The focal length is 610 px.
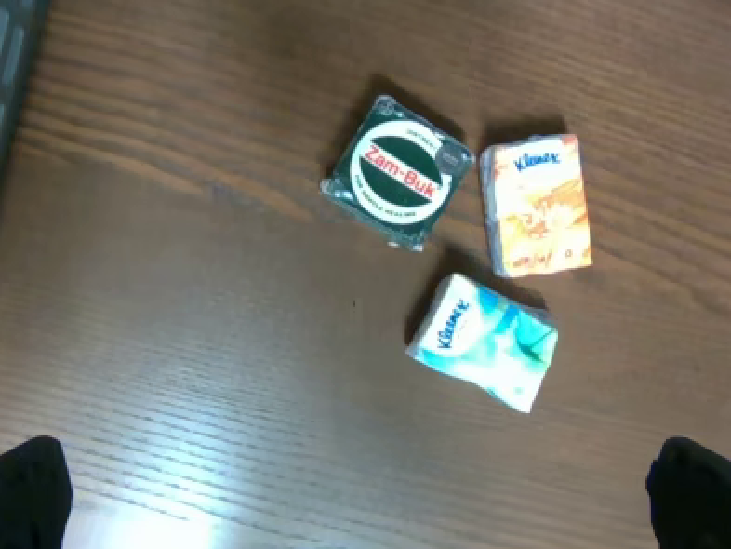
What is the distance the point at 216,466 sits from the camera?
0.337 metres

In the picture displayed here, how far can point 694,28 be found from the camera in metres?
0.374

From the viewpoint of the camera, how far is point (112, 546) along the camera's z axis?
330 mm

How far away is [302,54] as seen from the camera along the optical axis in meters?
0.337

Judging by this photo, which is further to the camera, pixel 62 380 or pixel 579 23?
pixel 579 23

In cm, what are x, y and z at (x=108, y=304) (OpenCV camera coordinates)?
(-13.9, 1.6, 32.5)

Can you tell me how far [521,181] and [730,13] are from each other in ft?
0.624

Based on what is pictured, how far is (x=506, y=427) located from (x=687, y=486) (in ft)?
0.946

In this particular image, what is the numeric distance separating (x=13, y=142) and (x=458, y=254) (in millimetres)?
252

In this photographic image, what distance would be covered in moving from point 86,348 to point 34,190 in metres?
0.089

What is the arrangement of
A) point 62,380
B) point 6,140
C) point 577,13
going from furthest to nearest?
1. point 577,13
2. point 62,380
3. point 6,140

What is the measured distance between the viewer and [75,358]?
1.061 feet

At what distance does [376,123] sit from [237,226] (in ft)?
0.311

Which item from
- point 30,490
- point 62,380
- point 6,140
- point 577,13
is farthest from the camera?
point 577,13

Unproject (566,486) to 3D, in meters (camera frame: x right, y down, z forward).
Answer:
(0.122, 0.129, 0.371)

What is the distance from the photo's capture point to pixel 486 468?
362 mm

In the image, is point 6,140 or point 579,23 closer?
point 6,140

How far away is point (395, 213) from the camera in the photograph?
0.324 m

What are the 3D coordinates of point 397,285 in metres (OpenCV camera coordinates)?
(0.018, 0.006, 0.350)

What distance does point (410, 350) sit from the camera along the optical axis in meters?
0.352

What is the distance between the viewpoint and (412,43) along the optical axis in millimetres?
346

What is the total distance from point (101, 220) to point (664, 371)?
13.60 inches

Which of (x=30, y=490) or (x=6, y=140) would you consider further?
(x=6, y=140)
